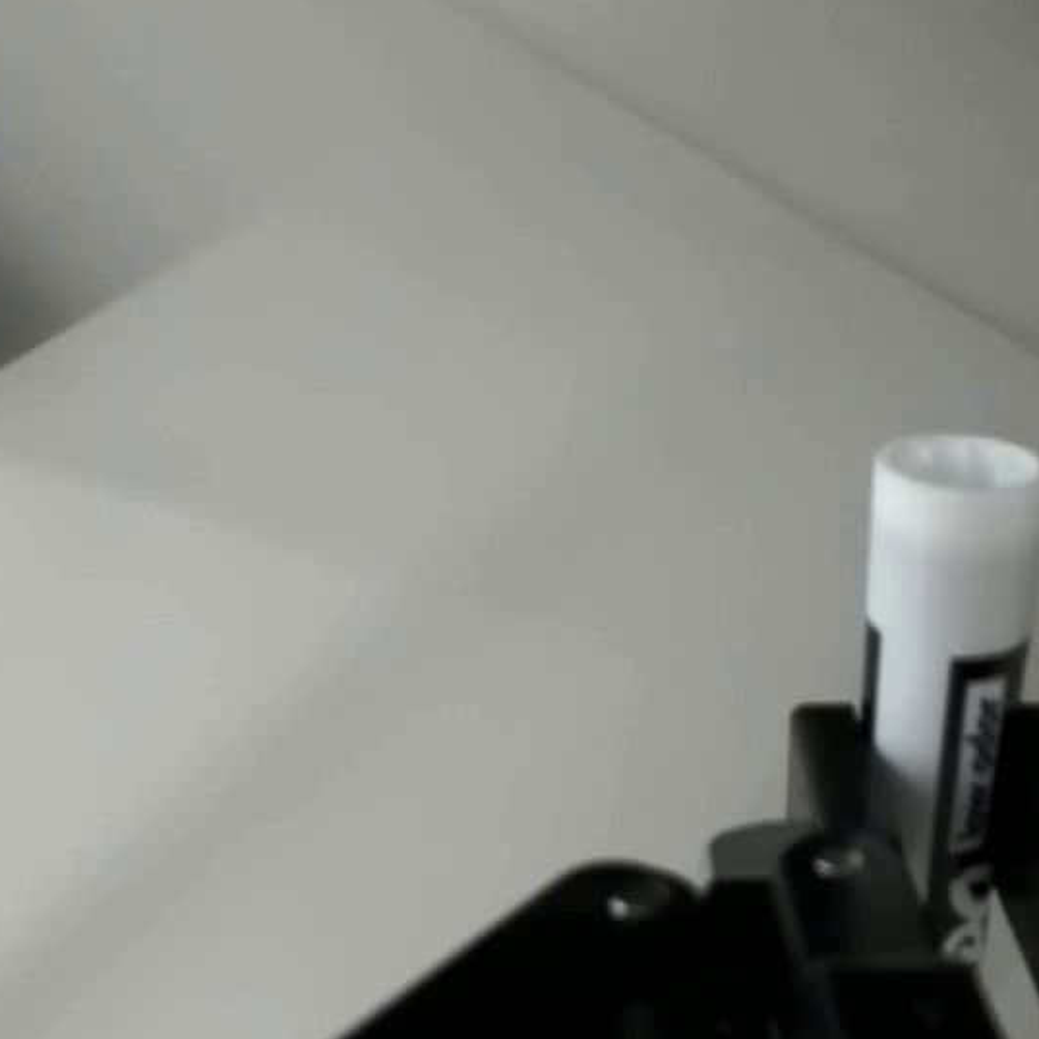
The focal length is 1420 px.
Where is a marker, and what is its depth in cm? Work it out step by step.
Position in the image: (958, 490)
Endpoints: (864, 692), (1013, 701)
Size in the image = √((1013 - 864)² + (701 - 692)²) = 149 px
Physical size ≈ 1.6 cm
Depth = focal length × physical size / size in the image = 1420 × 1.6 / 149 = 15.2 cm
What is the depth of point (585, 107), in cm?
44.8
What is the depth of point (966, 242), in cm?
43.4
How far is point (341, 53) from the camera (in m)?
0.431
